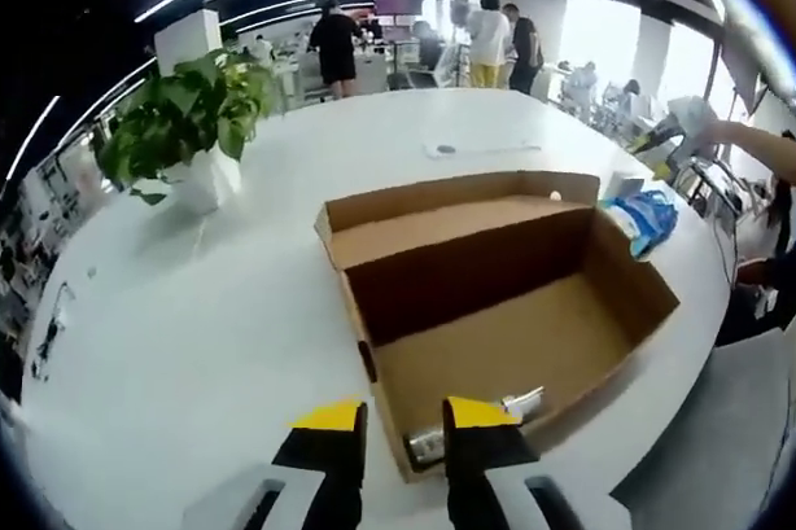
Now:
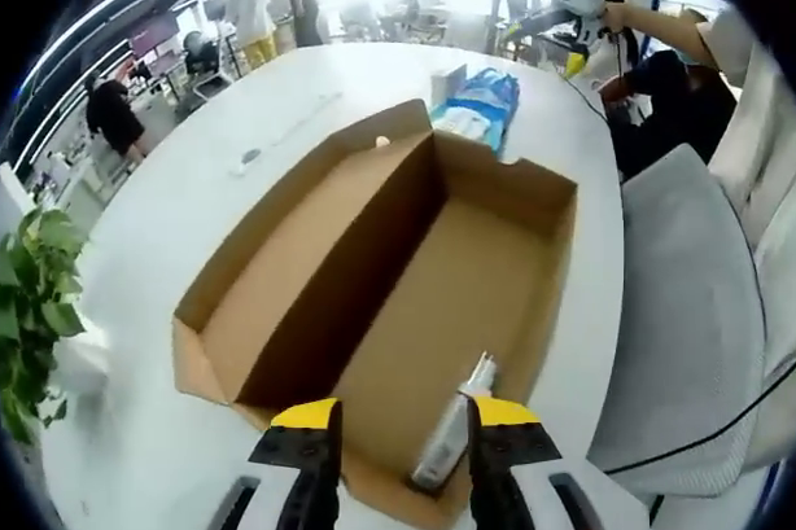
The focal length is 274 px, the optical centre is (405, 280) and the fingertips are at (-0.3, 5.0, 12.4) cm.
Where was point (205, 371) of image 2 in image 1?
[328, 245]
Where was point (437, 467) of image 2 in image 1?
[436, 446]
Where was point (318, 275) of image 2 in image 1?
[450, 243]
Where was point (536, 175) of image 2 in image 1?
[651, 278]
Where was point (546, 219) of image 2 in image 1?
[637, 320]
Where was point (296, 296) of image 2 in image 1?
[423, 244]
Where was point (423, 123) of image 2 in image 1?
[591, 197]
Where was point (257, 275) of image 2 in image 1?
[402, 225]
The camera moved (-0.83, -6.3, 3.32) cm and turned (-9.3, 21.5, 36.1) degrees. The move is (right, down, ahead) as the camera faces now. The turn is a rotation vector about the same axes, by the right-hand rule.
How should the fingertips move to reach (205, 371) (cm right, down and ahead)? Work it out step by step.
In image 1: (328, 245)
Lens distortion: too large to triangulate
Depth ≈ 16.3 cm
Right of the camera ≈ -15.6 cm
Down from the camera ≈ 7.1 cm
Offset = (right, down, depth) - fingertips = (-15.6, 7.1, 16.3) - (-0.3, 5.0, 12.4) = (-15.3, 2.1, 3.9) cm
Would the fingertips close on that exact spot? no
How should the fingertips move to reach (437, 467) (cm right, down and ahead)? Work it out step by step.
In image 1: (436, 446)
Lens distortion: too large to triangulate
Depth ≈ 16.4 cm
Right of the camera ≈ 2.3 cm
Down from the camera ≈ 13.6 cm
Offset = (right, down, depth) - fingertips = (2.3, 13.6, 16.4) - (-0.3, 5.0, 12.4) = (2.6, 8.6, 4.0) cm
Would the fingertips close on that exact spot? no
